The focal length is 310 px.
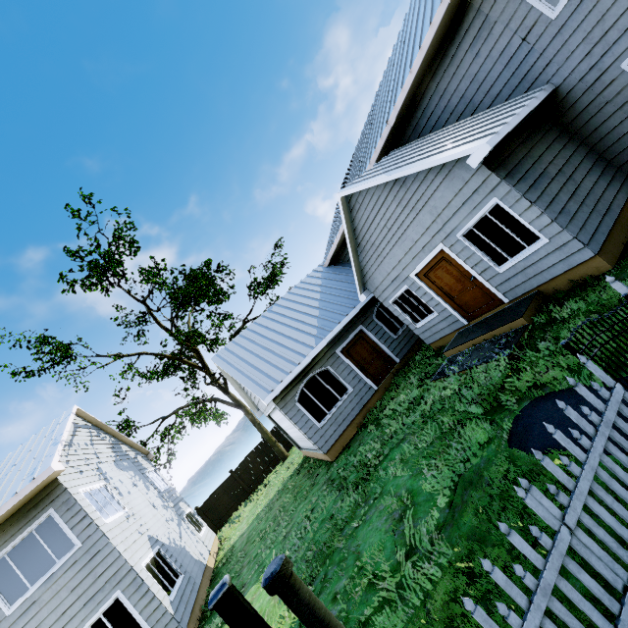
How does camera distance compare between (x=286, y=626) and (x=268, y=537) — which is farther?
(x=268, y=537)

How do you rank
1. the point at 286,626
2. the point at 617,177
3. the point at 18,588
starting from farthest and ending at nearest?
1. the point at 18,588
2. the point at 617,177
3. the point at 286,626

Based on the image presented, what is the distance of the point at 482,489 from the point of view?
15.4 feet

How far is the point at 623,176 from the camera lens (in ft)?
23.3

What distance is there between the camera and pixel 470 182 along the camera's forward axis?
6.67 meters

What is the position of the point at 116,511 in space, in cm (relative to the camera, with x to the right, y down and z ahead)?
(-680, 680, 1080)

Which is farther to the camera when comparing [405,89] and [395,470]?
[405,89]

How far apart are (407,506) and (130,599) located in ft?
28.5

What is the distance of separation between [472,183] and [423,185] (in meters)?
1.16

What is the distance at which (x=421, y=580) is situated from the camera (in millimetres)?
4332

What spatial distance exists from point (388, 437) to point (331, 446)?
3.35m

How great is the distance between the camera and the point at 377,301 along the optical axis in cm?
1420

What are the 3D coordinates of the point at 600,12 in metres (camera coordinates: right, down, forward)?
(5.45, -5.75, 5.99)

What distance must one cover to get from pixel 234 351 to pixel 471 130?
11773mm

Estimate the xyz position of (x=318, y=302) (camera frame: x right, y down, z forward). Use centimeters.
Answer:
(21, -53, 1478)

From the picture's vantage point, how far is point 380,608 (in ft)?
14.5

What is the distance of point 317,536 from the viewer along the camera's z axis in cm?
762

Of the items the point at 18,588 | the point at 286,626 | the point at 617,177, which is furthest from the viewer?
the point at 18,588

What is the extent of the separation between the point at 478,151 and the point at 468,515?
616cm

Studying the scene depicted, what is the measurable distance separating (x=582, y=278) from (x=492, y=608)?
6.16 meters

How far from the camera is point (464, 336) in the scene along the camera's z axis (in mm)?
9016

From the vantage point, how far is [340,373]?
41.3ft
